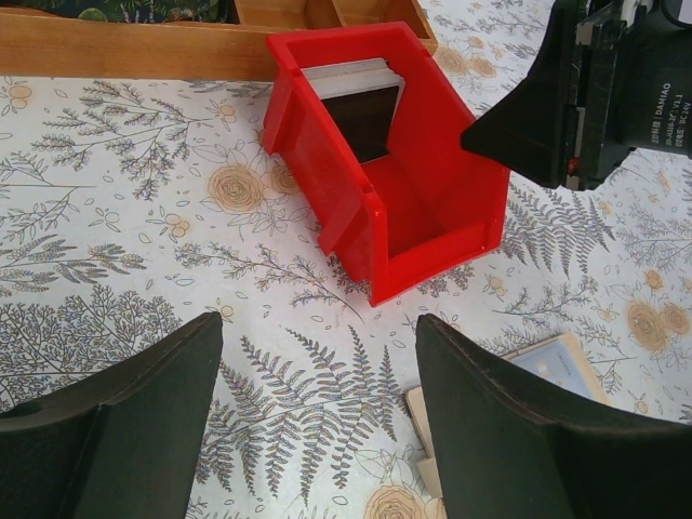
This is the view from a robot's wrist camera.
<question>If the end effector travels 31 centimeters straight along where it's pointed, does it stop short of the red bin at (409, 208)?</question>
<answer>No.</answer>
<question>Sideways move to line up with the red bin, please. Answer in centimetres. Just the number. Positive means right.</question>
<answer>6.7</answer>
